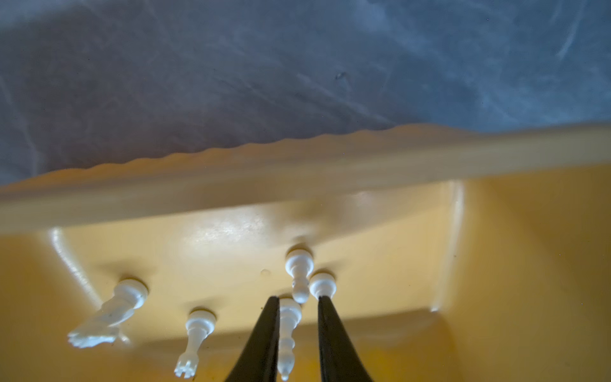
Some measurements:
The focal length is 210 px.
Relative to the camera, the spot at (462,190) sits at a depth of 10.4 centimeters.
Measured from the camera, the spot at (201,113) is 9.3 centimeters away.
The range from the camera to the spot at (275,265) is 12.3 centimeters.
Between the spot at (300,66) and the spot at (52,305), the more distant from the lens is the spot at (52,305).
